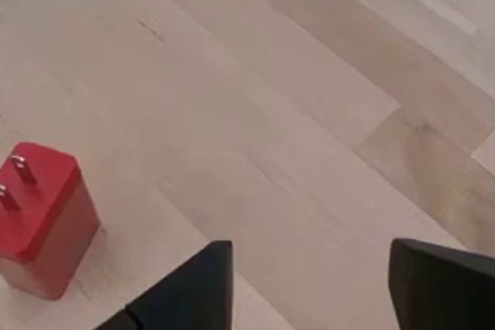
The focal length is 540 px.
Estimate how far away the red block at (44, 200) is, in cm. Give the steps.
True span ≈ 5.5 cm
Edges: (4, 274), (69, 156)
Span in pixels = √((69 − 4)² + (274 − 156)²) = 135 px
Depth = focal length × true span / span in pixels = 540 × 5.5 / 135 = 22.0 cm
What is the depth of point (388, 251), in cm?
26.8
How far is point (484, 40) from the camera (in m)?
0.351
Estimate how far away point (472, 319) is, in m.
0.074
